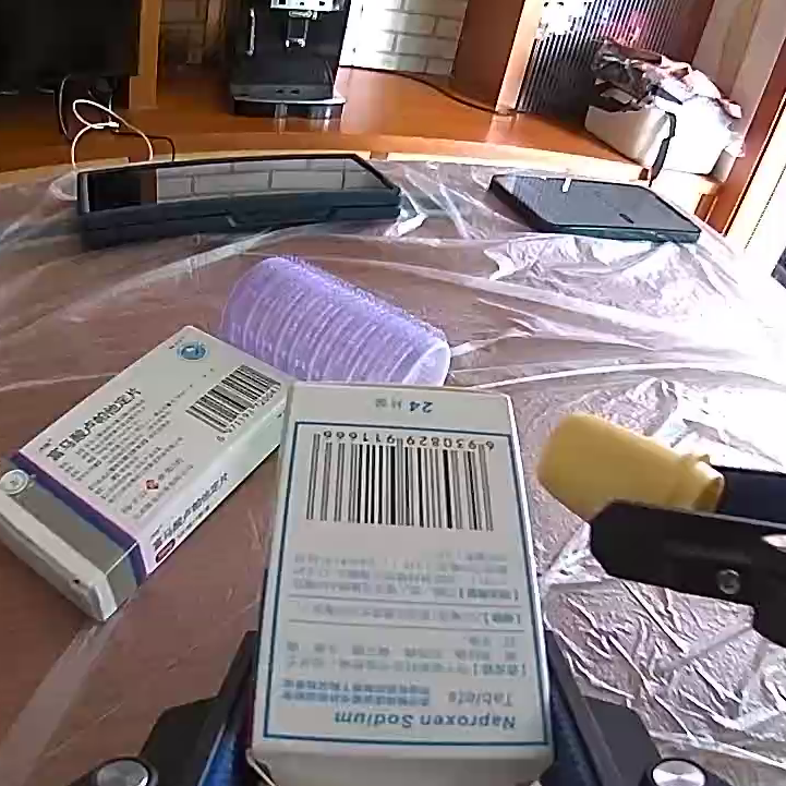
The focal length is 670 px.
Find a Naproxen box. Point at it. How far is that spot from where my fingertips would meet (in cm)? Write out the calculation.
Where the fingertips would meet: at (394, 668), depth ≈ 13.1 cm
Naproxen box: at (403, 590), depth ≈ 10.4 cm
Forward = object depth - fingertip depth = 10.4 - 13.1 = -2.7 cm
Right of the fingertips ≈ 0.2 cm
Down from the fingertips ≈ -2.0 cm
Straight-line distance = √(forward² + right² + down²) = √((-2.7)² + 0.2² + (-2.0)²) = 3.4 cm
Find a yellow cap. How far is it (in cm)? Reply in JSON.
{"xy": [627, 464], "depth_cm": 16.1}
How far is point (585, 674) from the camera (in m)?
0.174
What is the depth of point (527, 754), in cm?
9.0
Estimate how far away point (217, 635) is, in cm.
16.2
